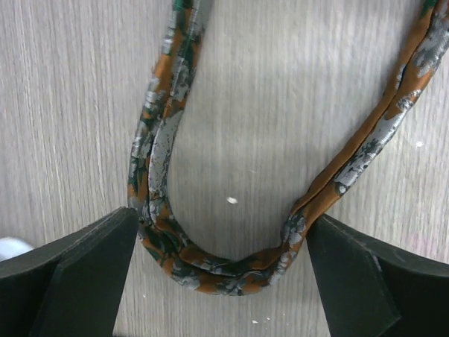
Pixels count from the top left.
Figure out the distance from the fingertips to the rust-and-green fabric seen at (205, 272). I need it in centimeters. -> 4.1
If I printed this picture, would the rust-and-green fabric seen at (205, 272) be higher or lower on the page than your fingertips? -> lower
